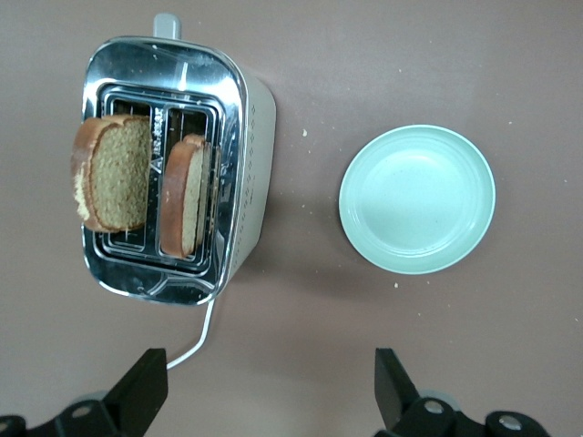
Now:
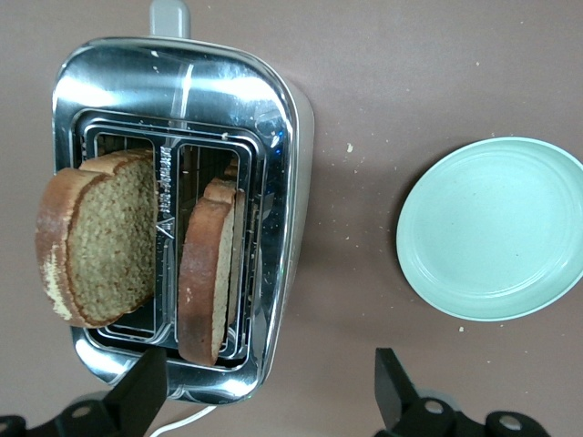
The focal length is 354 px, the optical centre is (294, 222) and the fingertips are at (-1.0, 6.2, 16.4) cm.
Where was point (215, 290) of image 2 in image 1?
[185, 197]
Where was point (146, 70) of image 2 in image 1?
[148, 57]
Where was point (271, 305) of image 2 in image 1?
[227, 224]
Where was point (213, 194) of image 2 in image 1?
[189, 140]
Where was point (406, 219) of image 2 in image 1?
[348, 189]
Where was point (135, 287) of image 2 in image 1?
[132, 212]
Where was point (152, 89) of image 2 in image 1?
[152, 70]
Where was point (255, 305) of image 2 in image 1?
[216, 223]
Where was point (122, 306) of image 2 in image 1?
[122, 222]
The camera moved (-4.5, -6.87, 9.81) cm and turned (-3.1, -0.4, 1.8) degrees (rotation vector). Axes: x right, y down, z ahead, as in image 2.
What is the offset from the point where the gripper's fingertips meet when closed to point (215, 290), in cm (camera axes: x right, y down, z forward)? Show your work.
Match in image 1: (185, 197)
Lens distortion: small
Without the rotation = (185, 197) rotated by (3.1, 0.4, -1.8) degrees = (186, 181)
Parallax in y = 181 - 290 = -109 px
Pixels from centre = 181 - 222 = -41 px
Depth = (focal length · move down - pixels from centre · move ahead) / parallax = (354 · (-6.87) - (-41) · 9.81) / (-109) = (-2431.98 - (-402.21)) / (-109) = -2029.77 / (-109) = 18.6 cm
Right of the camera = (x - centre x) · depth / focal length = (215 - 294) · 18.6 / 354 = -4.2 cm
Down from the camera = (y - centre y) · depth / focal length = (290 - 222) · 18.6 / 354 = 3.6 cm
Offset = (right, down, depth) - fingertips = (-4.2, 3.6, 18.6) - (-1.0, 6.2, 16.4) = (-3.2, -2.6, 2.2) cm
Would the fingertips close on that exact spot? no
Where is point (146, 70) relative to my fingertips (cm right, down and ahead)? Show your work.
Match in image 1: (148, 57)
Lens distortion: small
Without the rotation = (148, 57) rotated by (3.1, 0.4, -1.8) degrees = (141, 38)
Parallax in y = 38 - 70 = -32 px
Pixels from centre = 38 - 222 = -184 px
Depth = (focal length · move down - pixels from centre · move ahead) / parallax = (354 · (-6.87) - (-184) · 9.81) / (-32) = (-2431.98 - (-1805.04)) / (-32) = -626.94 / (-32) = 19.6 cm
Right of the camera = (x - centre x) · depth / focal length = (146 - 294) · 19.6 / 354 = -8.2 cm
Down from the camera = (y - centre y) · depth / focal length = (70 - 222) · 19.6 / 354 = -8.4 cm
Offset = (right, down, depth) - fingertips = (-8.2, -8.4, 19.6) - (-1.0, 6.2, 16.4) = (-7.2, -14.6, 3.2) cm
Would the fingertips close on that exact spot? no
